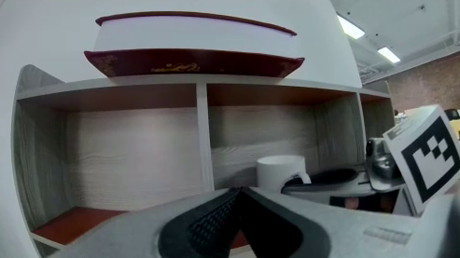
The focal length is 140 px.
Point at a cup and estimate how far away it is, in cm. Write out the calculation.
Position in the image: (274, 169)
Edge pixels: (256, 175), (305, 171)
Size in the image = √((305 − 256)² + (175 − 171)²) = 49 px
True size ≈ 7.5 cm
Distance = focal length × true size ÷ size in the image = 140 × 7.5 ÷ 49 = 21.4 cm
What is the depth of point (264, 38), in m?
0.138
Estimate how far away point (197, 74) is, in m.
0.153
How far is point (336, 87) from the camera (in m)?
0.229
